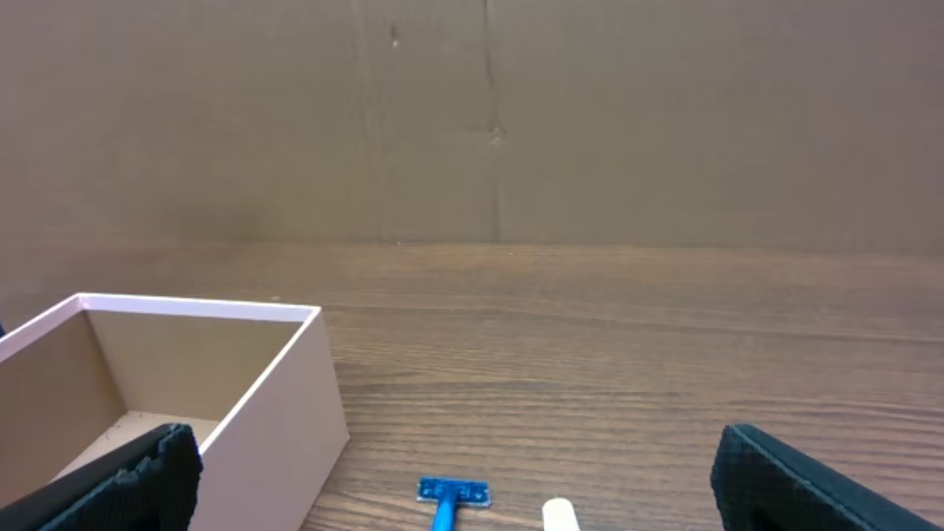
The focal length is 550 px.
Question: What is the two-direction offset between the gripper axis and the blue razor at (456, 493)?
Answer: 0.3 cm right, 18.1 cm down.

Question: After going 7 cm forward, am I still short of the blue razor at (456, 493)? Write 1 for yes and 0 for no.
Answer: 1

